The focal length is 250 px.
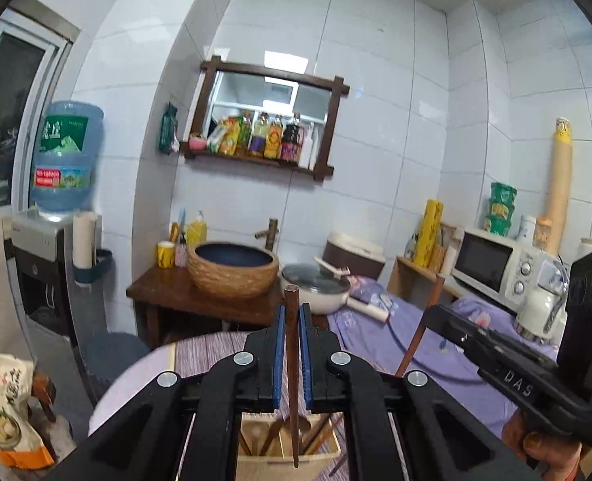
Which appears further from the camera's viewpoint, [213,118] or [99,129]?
[213,118]

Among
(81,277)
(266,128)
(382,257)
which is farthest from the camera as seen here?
(382,257)

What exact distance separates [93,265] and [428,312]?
2.978 ft

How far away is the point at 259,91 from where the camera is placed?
3.643ft

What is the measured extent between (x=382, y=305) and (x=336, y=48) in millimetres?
1352

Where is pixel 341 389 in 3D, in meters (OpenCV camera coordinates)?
(0.014, 0.047, 0.067)

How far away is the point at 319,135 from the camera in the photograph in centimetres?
119.2

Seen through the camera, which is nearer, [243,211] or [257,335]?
[257,335]

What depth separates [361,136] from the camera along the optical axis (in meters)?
1.22

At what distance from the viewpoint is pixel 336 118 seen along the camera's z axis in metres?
1.18

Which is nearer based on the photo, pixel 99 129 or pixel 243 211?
pixel 99 129

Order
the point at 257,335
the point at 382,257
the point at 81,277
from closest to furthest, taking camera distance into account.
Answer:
the point at 257,335 → the point at 81,277 → the point at 382,257

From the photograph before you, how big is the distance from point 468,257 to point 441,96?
1062 millimetres

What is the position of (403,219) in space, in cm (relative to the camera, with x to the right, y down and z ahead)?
(62.4, -12.7, 135.1)

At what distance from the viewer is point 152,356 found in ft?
1.62

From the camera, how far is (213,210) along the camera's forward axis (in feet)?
3.97

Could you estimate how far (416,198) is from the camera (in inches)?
52.50

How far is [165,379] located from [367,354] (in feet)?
2.96

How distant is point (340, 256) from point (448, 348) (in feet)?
2.01

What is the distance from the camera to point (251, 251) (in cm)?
115.5

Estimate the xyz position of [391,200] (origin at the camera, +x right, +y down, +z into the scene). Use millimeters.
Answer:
(541, -228, 1319)

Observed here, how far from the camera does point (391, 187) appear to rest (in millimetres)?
1303

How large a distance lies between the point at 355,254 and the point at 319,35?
123.8cm
